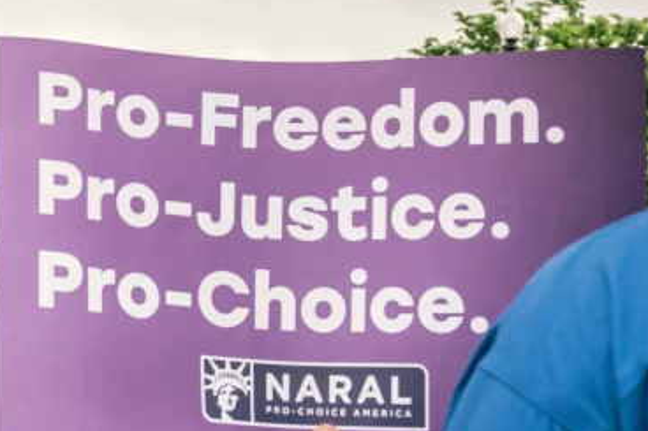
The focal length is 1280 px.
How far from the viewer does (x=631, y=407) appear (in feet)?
3.10

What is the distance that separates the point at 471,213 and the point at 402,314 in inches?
6.5

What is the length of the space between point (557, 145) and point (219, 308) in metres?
0.51

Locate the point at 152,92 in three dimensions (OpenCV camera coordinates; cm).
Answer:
(-24, -17, 178)

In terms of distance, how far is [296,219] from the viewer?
1759mm

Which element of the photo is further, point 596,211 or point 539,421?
point 596,211

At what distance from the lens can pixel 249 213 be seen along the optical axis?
5.80 feet

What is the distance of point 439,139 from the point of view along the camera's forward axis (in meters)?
1.73

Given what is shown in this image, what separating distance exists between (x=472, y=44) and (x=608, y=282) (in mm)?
36901

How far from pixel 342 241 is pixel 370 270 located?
0.18 feet

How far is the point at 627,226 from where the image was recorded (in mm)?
1038

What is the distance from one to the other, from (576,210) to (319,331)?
0.38 metres

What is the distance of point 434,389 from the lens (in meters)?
1.69

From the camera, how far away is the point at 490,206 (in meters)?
1.72

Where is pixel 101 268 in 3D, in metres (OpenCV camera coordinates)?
(-0.31, 0.07, 1.76)

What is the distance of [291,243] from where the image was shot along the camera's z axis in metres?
1.75

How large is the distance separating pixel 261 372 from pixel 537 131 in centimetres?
49

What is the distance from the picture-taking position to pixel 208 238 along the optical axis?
5.78 feet

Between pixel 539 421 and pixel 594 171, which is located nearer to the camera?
pixel 539 421

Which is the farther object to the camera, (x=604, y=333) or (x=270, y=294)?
(x=270, y=294)

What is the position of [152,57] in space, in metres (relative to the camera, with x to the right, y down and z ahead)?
(-0.24, -0.22, 1.78)
